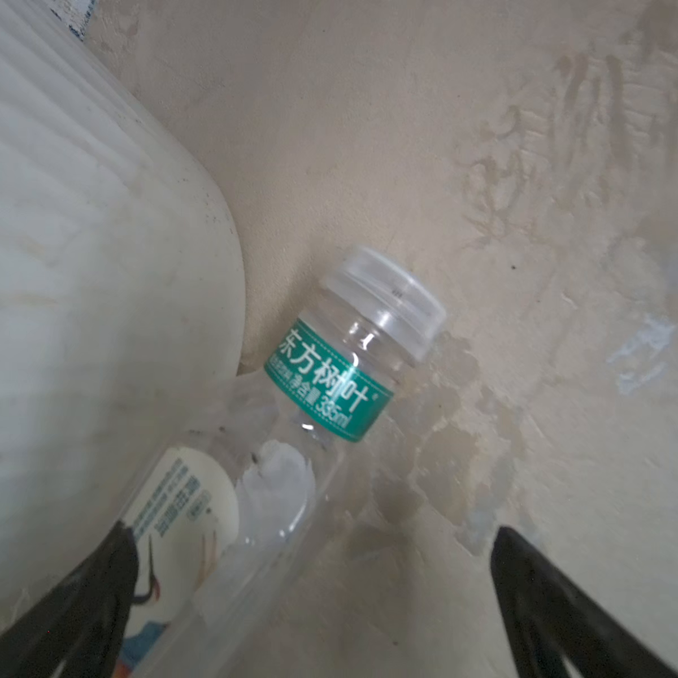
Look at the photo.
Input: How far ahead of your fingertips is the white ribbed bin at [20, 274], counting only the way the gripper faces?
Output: ~0.8 centimetres
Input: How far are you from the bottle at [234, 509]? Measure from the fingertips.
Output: ~2.2 centimetres
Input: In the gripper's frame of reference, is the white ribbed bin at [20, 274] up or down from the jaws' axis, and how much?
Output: up: 6.4 centimetres
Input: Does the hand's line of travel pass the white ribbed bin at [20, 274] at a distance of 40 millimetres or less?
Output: nope
